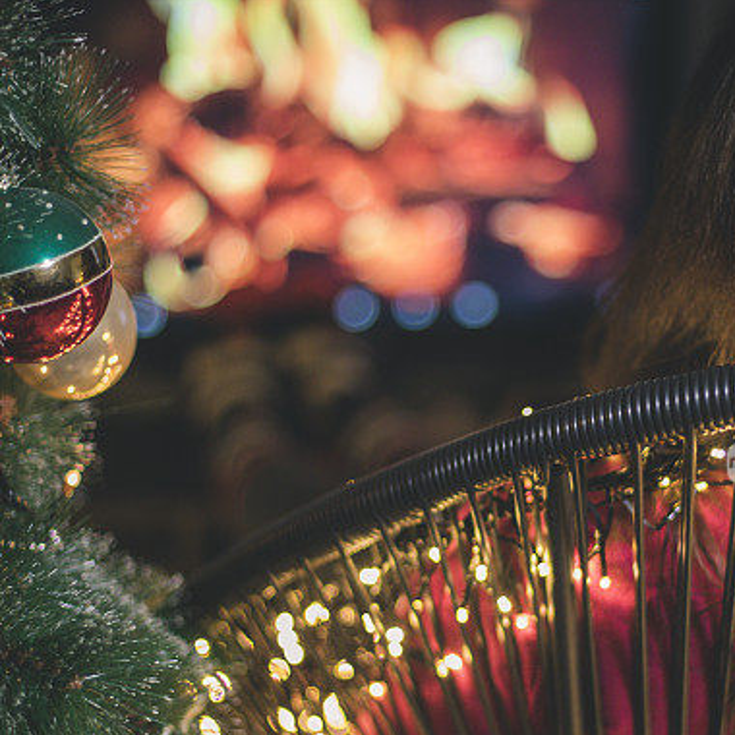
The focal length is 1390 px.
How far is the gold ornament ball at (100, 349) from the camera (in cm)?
78.6
